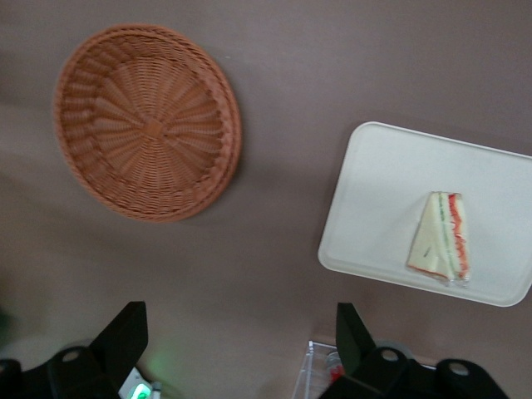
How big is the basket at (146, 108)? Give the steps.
Actual size ≈ 29.0 cm
Edges: (147, 25), (147, 220)
Apparent size = 220 − 25 = 195 px
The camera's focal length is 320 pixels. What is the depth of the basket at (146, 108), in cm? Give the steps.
Distance = focal length × actual size ÷ apparent size = 320 × 29.0 ÷ 195 = 47.6 cm
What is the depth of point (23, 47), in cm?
51.8
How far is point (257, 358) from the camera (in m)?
0.67
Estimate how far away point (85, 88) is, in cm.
49.6
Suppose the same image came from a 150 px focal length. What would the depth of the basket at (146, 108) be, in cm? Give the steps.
Distance = focal length × actual size ÷ apparent size = 150 × 29.0 ÷ 195 = 22.3 cm
